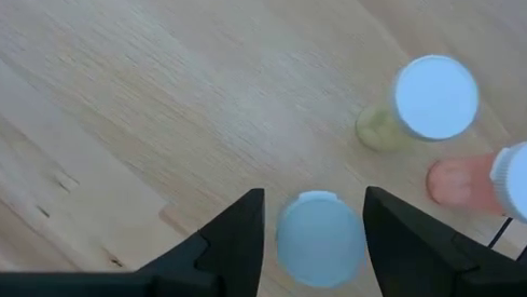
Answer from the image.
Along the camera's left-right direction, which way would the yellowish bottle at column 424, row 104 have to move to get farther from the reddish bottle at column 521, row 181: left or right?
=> Left.
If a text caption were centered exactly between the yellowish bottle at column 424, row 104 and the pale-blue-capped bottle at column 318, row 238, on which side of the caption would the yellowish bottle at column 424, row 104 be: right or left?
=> Right.
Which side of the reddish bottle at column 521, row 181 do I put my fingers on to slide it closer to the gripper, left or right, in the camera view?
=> Right.
